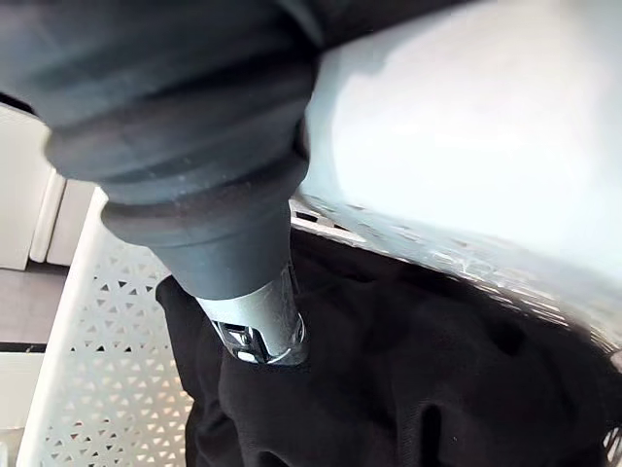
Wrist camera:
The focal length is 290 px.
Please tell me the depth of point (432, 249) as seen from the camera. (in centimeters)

Estimated at 9.1 centimeters.

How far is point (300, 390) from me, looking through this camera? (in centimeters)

The camera is 9.6 centimeters from point (300, 390).

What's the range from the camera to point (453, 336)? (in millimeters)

I'd estimate 97 millimeters.

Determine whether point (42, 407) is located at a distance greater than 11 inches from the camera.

Nope

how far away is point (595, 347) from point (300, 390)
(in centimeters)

My estimate is 8.9 centimeters.

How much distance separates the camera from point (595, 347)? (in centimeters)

Point (595, 347) sits about 8.5 centimeters away.

